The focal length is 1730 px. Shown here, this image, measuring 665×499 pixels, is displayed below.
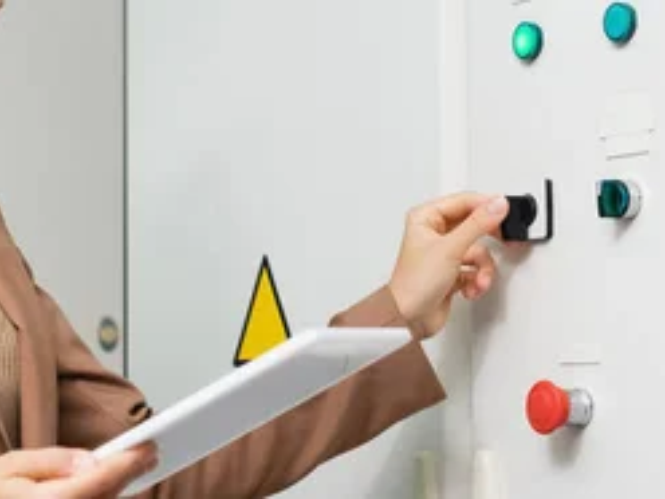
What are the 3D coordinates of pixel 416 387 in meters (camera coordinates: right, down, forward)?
(0.07, 0.12, 1.51)

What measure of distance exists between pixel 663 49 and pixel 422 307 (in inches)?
11.7

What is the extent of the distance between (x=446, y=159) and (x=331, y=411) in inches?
9.7

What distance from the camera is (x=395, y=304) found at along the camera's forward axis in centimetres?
148

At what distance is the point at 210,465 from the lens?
5.03ft

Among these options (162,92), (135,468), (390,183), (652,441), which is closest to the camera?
(135,468)

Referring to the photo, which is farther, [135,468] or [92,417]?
[92,417]

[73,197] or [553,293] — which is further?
[73,197]

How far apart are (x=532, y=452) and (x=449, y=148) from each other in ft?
0.93

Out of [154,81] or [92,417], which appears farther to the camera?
[154,81]

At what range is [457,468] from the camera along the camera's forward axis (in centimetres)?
155

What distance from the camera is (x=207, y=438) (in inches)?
43.7

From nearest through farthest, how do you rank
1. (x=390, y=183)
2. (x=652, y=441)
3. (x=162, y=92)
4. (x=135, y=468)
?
(x=135, y=468)
(x=652, y=441)
(x=390, y=183)
(x=162, y=92)

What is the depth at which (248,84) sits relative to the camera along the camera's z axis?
5.92 ft

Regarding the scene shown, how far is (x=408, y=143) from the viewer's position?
160cm

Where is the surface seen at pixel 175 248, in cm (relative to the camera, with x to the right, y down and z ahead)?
(-17, 0, 192)

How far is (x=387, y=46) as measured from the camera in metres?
1.63

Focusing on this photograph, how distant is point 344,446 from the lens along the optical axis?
61.1 inches

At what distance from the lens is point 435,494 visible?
1565mm

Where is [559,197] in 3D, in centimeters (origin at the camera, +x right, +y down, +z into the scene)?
(18, -4, 143)

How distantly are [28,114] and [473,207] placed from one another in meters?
0.74

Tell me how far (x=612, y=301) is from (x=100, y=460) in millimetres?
484

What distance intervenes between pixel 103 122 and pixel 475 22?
2.14 ft
